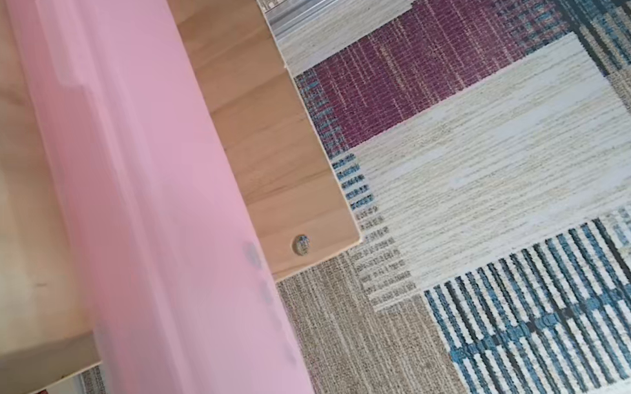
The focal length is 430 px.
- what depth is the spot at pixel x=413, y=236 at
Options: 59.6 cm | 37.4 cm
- 59.6 cm
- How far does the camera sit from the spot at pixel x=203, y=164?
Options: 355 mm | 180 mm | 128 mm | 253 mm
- 128 mm
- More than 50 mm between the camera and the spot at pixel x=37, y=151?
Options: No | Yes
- Yes
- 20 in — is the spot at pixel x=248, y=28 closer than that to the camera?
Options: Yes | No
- Yes
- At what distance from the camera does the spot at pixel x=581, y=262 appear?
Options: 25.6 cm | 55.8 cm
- 55.8 cm
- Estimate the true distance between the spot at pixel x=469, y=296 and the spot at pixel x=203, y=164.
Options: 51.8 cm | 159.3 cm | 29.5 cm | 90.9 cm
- 51.8 cm
